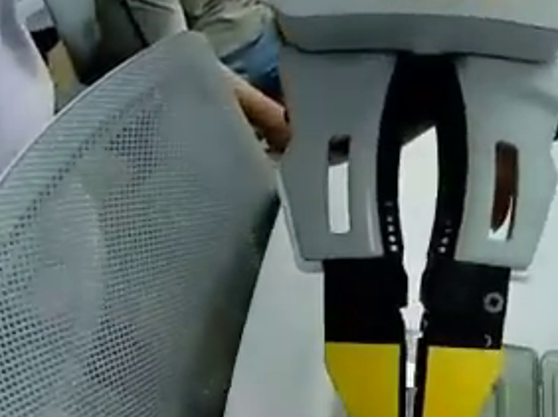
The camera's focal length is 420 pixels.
### Which is the closer of the two, the spot at (501, 42) or the spot at (246, 28)?
The spot at (501, 42)

### Which is the closer of the two, the spot at (190, 311) or the spot at (224, 18)?
The spot at (190, 311)

### Which is the closer of the two, the spot at (341, 97) or the spot at (325, 4)?
The spot at (325, 4)

